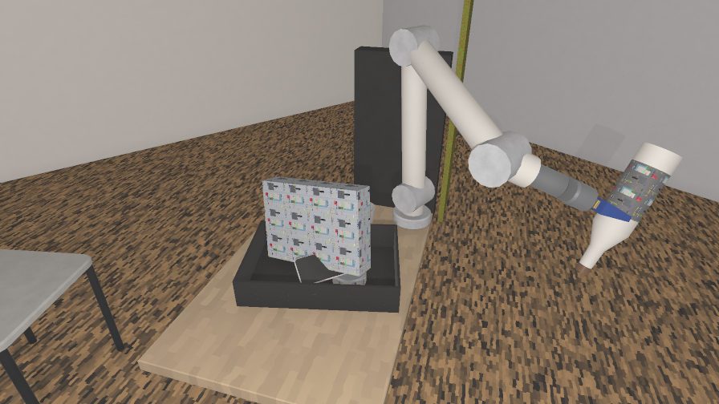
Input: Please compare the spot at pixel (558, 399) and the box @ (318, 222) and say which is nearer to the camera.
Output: Going with the box @ (318, 222).
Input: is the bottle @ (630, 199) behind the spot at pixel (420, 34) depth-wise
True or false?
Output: false
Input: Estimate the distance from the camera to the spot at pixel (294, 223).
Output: I'd estimate 103.9 cm.
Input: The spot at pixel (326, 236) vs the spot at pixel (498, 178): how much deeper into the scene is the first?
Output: About 18.7 cm further away.
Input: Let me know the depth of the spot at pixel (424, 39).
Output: 104.1 cm, roughly.
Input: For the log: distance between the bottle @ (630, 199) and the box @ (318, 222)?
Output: Looks like 66.8 cm.
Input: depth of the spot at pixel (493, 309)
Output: 192.6 cm, roughly.
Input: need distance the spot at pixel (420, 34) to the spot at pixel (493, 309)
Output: They're about 135.6 cm apart.
